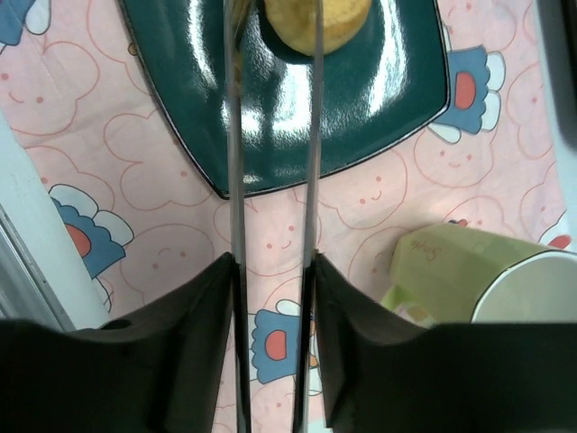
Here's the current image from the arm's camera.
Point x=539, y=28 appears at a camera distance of 259 millimetres.
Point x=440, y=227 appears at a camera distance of 252 millimetres.
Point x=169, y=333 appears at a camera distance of 68 millimetres.
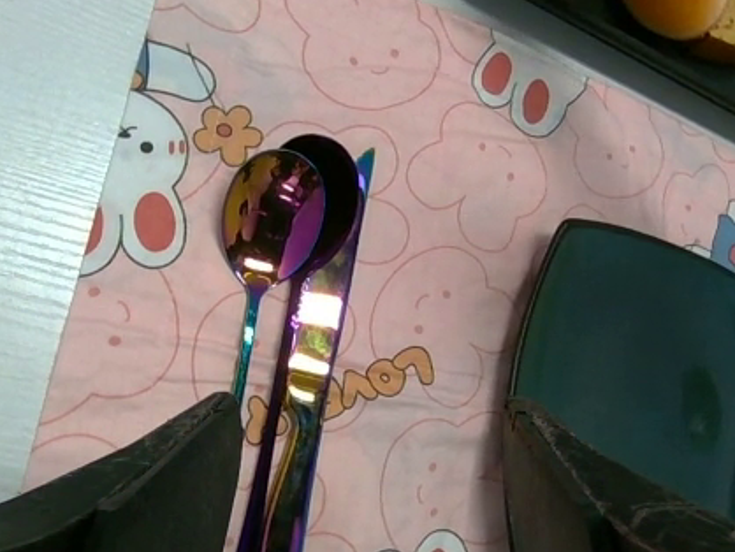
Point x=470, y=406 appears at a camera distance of 313 millimetres.
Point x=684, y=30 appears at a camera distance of 371 millimetres.
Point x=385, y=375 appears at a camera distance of 299 millimetres.
